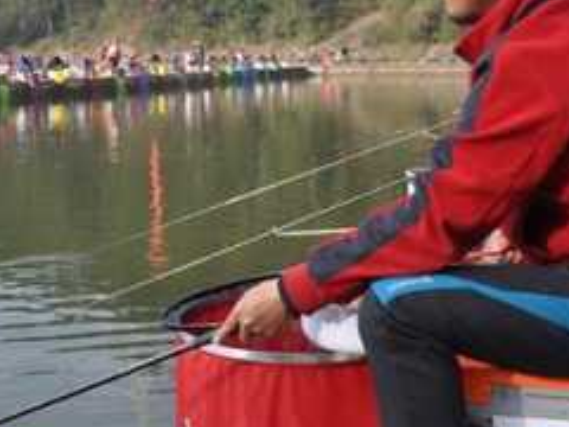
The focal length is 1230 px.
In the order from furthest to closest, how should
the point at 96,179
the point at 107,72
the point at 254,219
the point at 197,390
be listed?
the point at 107,72, the point at 96,179, the point at 254,219, the point at 197,390

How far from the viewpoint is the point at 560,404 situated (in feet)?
10.3

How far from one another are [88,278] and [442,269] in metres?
6.75

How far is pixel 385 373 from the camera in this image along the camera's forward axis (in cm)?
302

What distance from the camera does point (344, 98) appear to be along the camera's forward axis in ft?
140

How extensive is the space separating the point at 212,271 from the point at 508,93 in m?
6.85

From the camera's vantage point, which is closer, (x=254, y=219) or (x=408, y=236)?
(x=408, y=236)

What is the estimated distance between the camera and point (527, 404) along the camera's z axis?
3151mm

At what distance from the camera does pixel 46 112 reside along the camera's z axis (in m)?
34.1

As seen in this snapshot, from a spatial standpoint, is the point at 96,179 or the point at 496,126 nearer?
the point at 496,126

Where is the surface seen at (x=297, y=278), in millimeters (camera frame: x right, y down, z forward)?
(32, 162, 3098)

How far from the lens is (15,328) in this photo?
309 inches

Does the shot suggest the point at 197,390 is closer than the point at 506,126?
No

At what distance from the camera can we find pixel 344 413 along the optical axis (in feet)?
10.5

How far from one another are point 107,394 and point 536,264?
3.58m

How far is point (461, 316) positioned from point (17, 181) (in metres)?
14.0

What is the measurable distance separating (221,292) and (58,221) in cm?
897

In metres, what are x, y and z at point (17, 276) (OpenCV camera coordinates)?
(-2.08, 0.49, 9.59)

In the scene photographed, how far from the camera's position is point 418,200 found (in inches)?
117

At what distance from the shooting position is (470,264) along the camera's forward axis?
10.1ft

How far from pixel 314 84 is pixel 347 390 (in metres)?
58.6

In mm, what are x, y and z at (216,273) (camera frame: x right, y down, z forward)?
(-520, 461, 9470)

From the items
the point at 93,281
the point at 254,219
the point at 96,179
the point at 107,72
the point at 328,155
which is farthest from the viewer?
the point at 107,72
